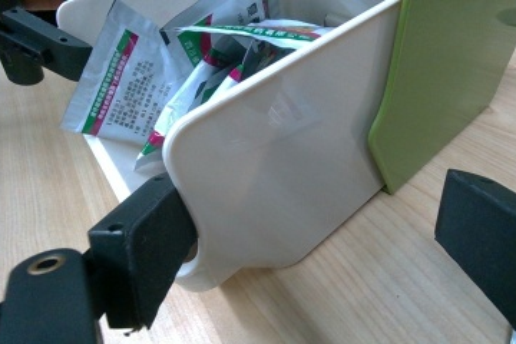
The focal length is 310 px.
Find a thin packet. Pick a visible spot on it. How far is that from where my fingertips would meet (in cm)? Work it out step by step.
Where the fingertips would meet: pixel (309, 195), depth ≈ 11.2 cm
Thin packet: pixel (129, 82), depth ≈ 16.5 cm
Ahead = object depth − fingertip depth = 16.5 − 11.2 = 5.3 cm
Right of the fingertips ≈ -9.1 cm
Down from the fingertips ≈ -5.6 cm
Total distance = √(ahead² + right² + down²) = √(5.3² + (-9.1)² + (-5.6)²) = 11.9 cm
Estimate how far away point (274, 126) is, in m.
0.086
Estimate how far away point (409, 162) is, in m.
0.174
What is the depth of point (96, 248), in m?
0.060
